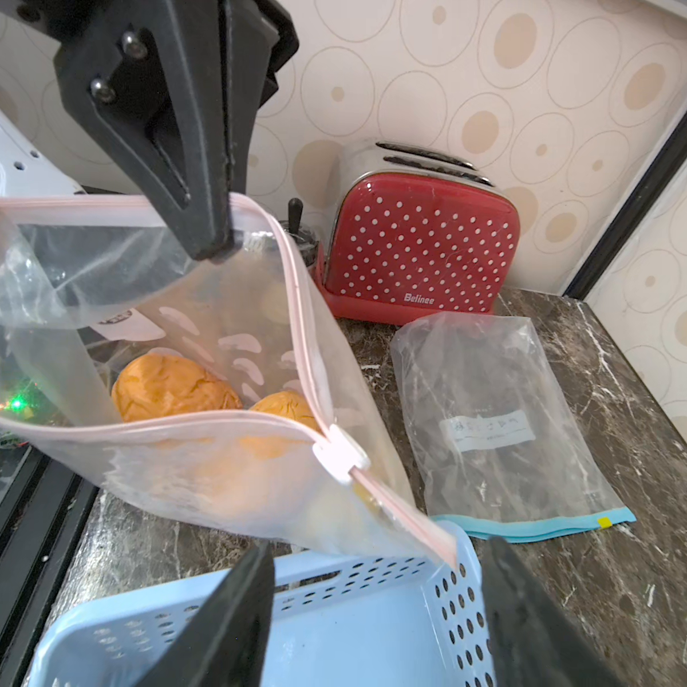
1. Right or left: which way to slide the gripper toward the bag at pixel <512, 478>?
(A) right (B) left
(A) right
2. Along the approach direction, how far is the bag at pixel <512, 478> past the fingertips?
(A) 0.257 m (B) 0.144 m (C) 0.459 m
(A) 0.257 m
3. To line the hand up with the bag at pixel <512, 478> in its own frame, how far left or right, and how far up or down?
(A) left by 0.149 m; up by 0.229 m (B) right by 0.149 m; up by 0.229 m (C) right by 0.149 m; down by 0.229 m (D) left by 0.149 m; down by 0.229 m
(C) right by 0.149 m; down by 0.229 m
